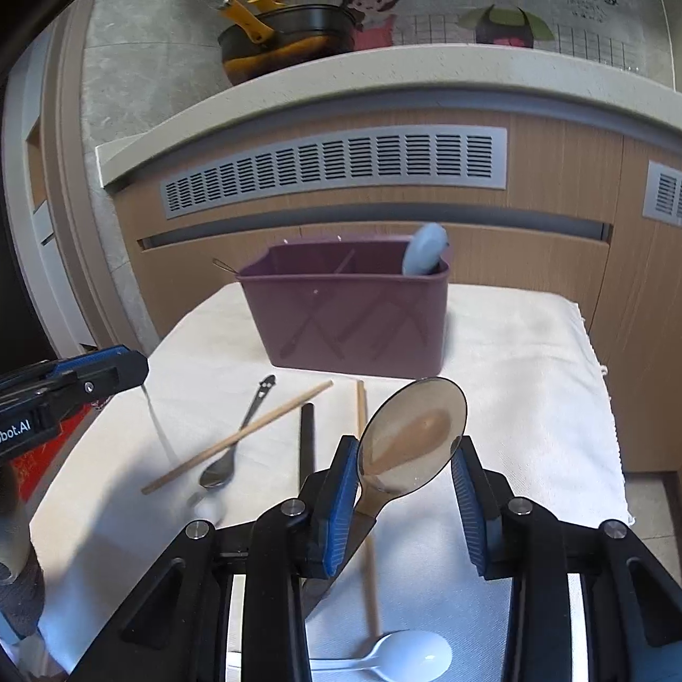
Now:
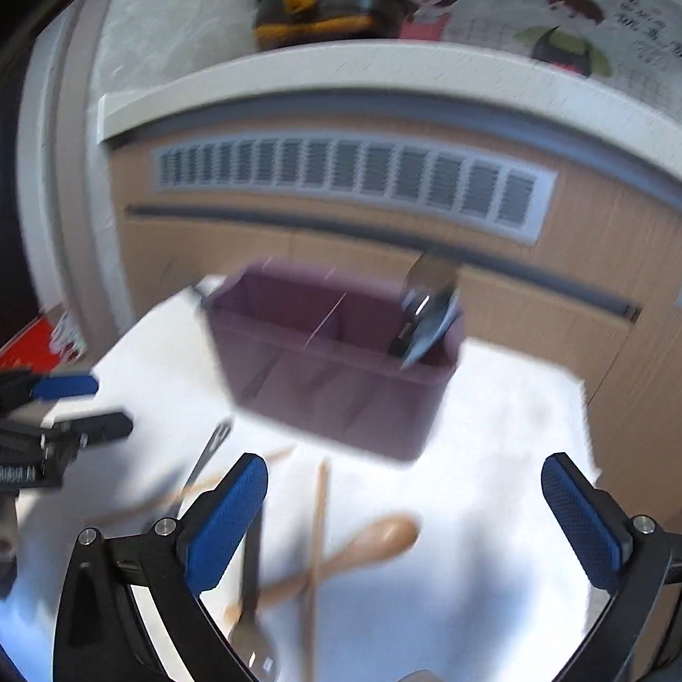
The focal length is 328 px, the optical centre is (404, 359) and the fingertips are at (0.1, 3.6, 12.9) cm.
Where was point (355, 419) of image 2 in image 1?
[381, 353]
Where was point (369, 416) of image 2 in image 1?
[393, 347]
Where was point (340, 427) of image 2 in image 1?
[370, 359]
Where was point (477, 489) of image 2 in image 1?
[496, 386]
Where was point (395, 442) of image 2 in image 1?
[418, 361]
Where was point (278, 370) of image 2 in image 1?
[308, 331]
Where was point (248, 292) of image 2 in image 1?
[273, 264]
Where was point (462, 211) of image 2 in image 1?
[439, 174]
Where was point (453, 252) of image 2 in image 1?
[439, 210]
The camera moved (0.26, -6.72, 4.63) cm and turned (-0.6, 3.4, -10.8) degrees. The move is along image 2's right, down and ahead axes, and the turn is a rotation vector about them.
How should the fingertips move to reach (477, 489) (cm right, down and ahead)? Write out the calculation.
Same point in image 1: (496, 386)
Lens distortion: too large to triangulate
Depth ≈ 23.6 cm
Right of the camera ≈ 5.6 cm
Down from the camera ≈ 10.1 cm
Offset = (right, down, depth) − fingertips = (5.6, 10.1, 23.6) − (0.1, 3.6, 12.9) = (5.5, 6.5, 10.7) cm
Would closing now pinch that exact spot? no
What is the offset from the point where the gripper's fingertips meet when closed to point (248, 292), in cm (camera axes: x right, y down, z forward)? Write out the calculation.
Same point in image 1: (273, 264)
Lens distortion: too large to triangulate
Depth ≈ 25.2 cm
Right of the camera ≈ -13.3 cm
Down from the camera ≈ -5.7 cm
Offset = (right, down, depth) − fingertips = (-13.3, -5.7, 25.2) − (0.1, 3.6, 12.9) = (-13.4, -9.3, 12.3) cm
Would closing now pinch that exact spot? no
